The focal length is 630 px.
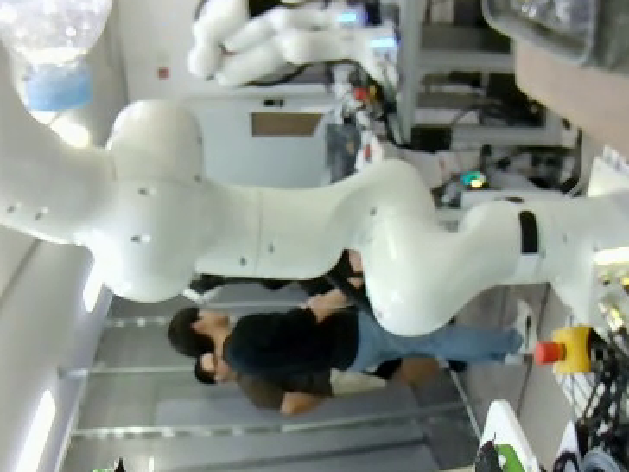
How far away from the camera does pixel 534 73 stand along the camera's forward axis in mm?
814

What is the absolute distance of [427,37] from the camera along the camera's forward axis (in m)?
2.168

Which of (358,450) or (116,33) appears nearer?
(358,450)

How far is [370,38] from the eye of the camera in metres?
2.210

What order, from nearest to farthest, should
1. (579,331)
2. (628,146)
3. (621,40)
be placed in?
(621,40), (628,146), (579,331)

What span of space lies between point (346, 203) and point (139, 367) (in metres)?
3.851

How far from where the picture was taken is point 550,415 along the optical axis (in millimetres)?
2767

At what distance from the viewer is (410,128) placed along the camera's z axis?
216.8 centimetres

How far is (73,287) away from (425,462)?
8.964ft

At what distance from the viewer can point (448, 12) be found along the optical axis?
8.681 feet

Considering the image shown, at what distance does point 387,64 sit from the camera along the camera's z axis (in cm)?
217.3

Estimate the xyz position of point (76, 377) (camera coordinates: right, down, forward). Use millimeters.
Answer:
(-1480, 865, 3668)

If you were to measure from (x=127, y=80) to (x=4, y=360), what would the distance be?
10.048 feet

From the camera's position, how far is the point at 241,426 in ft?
13.966

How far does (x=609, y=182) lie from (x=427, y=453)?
3840 mm

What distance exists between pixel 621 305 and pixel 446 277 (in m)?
0.269

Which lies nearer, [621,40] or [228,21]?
[621,40]

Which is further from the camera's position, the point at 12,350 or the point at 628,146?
the point at 12,350

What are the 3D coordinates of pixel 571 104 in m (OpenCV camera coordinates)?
(0.312, -0.165, 0.719)

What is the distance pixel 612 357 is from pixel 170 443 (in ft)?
12.297

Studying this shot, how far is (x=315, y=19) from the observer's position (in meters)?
2.252

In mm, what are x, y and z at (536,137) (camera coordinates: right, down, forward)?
(887, -406, 2409)

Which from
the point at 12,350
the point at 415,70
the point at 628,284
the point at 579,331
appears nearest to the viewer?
the point at 628,284
